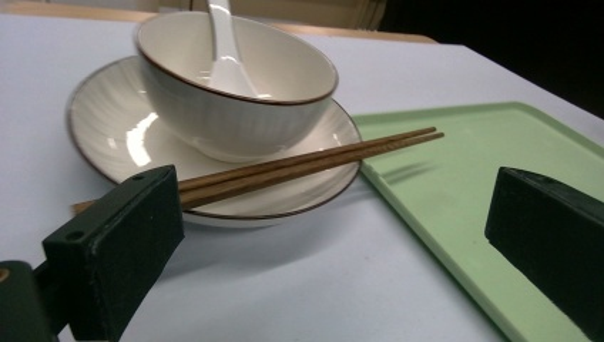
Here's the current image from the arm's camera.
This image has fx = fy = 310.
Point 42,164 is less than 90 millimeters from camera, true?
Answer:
No
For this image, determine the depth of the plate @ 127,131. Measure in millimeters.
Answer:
That's 194 millimeters.
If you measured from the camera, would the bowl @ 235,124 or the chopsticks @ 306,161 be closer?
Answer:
The bowl, I think.
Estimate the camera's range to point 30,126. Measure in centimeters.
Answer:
I'd say 20.1 centimeters.
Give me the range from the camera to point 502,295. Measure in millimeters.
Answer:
About 193 millimeters from the camera.
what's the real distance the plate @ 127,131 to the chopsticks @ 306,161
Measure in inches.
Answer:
About 4.5 inches apart.
